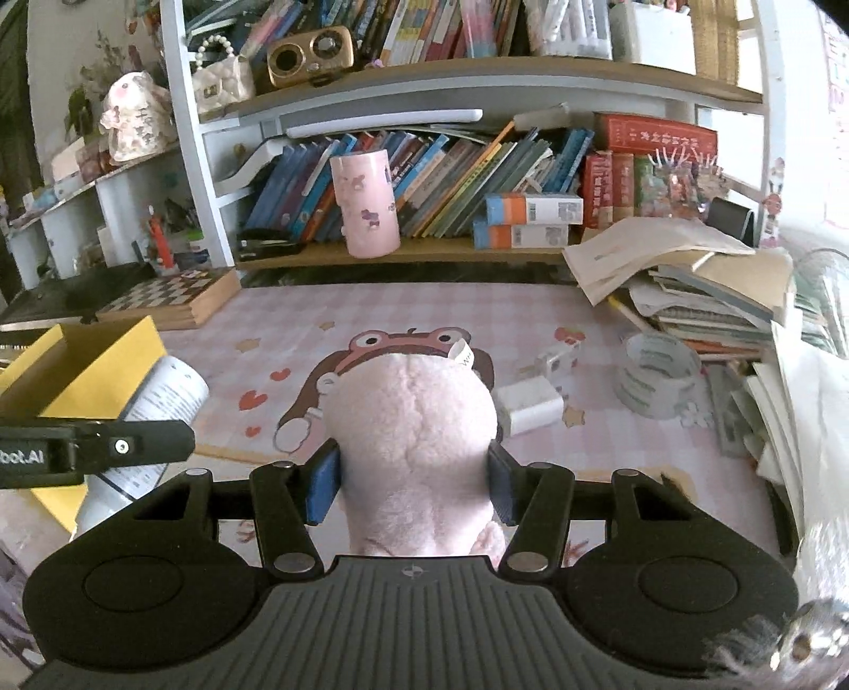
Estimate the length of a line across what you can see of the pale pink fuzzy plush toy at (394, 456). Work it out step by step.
Physical size ≈ 4.7 cm
Edge pixels: (341, 459), (487, 451)
Apparent size = √((487 − 341)² + (459 − 451)²) = 146 px
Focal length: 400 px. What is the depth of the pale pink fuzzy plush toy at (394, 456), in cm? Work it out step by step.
Depth = focal length × physical size ÷ apparent size = 400 × 4.7 ÷ 146 = 12.9 cm
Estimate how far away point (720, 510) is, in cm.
21.4
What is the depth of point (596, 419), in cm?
32.2
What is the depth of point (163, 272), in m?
0.794
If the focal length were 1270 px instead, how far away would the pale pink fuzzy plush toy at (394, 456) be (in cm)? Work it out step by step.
Depth = focal length × physical size ÷ apparent size = 1270 × 4.7 ÷ 146 = 40.9 cm
